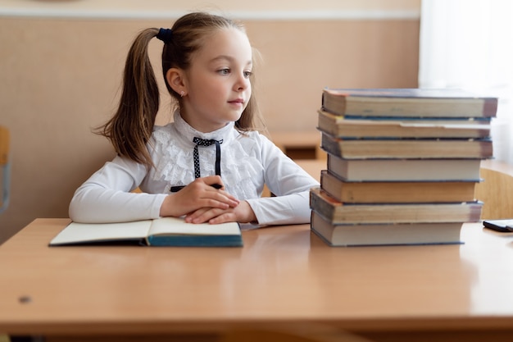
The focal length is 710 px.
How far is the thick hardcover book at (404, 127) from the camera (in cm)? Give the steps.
Endpoints: (318, 122), (489, 135)
True size ≈ 30.8 cm
Size in the image = √((489 - 318)² + (135 - 122)²) = 171 px
Depth = focal length · true size / size in the image = 710 · 30.8 / 171 = 127.9 cm
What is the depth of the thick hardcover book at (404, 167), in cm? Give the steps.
Endpoints: (327, 167), (479, 173)
True size ≈ 27.8 cm
Size in the image = √((479 - 327)² + (173 - 167)²) = 152 px
Depth = focal length · true size / size in the image = 710 · 27.8 / 152 = 129.9 cm
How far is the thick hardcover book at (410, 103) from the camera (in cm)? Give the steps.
Endpoints: (321, 103), (498, 103)
True size ≈ 31.4 cm
Size in the image = 498 - 321 = 177 px
Depth = focal length · true size / size in the image = 710 · 31.4 / 177 = 126.0 cm
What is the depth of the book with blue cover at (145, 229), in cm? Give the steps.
Endpoints: (60, 232), (241, 232)
True size ≈ 33.5 cm
Size in the image = 241 - 60 = 181 px
Depth = focal length · true size / size in the image = 710 · 33.5 / 181 = 131.4 cm
